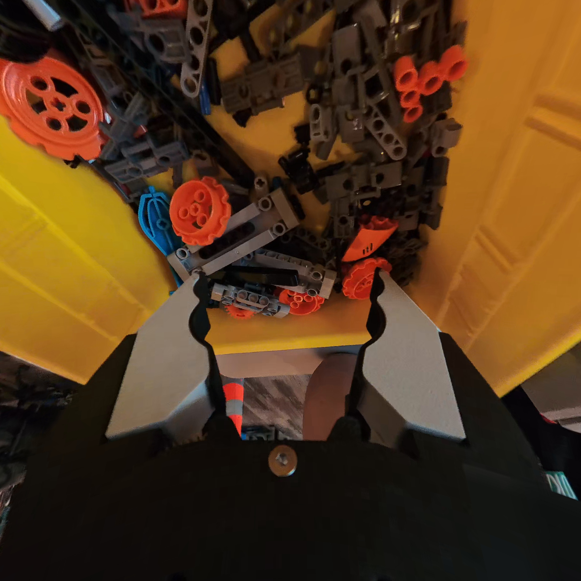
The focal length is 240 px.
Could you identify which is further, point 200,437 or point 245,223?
point 245,223

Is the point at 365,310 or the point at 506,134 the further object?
the point at 365,310

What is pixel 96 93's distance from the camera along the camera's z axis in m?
0.106

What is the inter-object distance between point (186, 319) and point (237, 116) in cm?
9.7

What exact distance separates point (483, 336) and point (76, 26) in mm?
205

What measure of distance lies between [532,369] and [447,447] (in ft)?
0.250

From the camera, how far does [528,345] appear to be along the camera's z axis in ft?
0.319

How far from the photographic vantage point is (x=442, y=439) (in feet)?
0.188

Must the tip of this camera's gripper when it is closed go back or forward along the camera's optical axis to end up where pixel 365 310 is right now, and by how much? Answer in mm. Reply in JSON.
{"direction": "forward", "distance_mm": 44}

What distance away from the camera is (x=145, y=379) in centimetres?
7.1

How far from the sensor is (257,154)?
0.439 feet

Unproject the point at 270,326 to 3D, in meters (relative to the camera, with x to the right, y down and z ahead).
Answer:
(-0.017, 0.030, 0.206)

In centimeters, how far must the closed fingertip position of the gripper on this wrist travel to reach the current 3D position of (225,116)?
8.5

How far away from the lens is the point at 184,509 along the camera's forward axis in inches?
1.72

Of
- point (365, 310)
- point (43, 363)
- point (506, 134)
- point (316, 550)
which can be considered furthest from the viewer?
point (365, 310)

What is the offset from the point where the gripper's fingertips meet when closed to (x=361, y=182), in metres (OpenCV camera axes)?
(0.038, -0.043, -0.023)

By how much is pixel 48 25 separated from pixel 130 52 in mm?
22

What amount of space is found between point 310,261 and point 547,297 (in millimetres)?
122

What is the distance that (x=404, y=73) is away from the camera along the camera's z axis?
3.56 inches

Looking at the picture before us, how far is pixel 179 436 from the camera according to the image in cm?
6.5

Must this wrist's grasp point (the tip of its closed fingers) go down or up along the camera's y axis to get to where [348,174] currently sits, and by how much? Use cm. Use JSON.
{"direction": "up", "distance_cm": 4.7}

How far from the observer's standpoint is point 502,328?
109 millimetres

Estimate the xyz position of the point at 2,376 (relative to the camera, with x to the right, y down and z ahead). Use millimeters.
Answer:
(-2713, 815, 2299)

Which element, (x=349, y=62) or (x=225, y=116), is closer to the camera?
(x=349, y=62)

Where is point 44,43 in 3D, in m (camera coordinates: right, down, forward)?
(-0.085, -0.085, 0.084)

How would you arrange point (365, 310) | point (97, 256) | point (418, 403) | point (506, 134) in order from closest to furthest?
point (418, 403)
point (506, 134)
point (97, 256)
point (365, 310)

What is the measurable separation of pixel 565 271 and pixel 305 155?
4.53 inches
